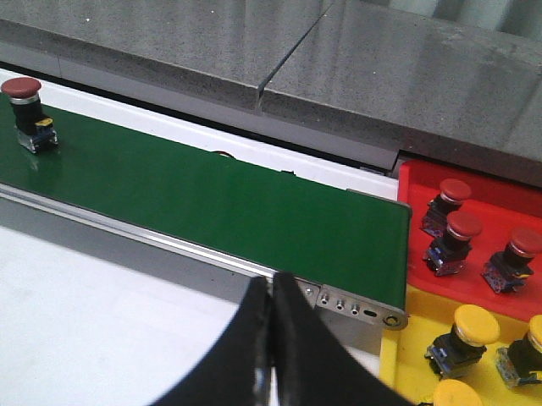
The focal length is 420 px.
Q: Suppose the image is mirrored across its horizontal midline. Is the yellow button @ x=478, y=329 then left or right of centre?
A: Right
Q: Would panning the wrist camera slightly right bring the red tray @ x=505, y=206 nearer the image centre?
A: Yes
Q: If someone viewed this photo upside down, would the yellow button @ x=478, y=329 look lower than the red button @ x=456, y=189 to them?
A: No
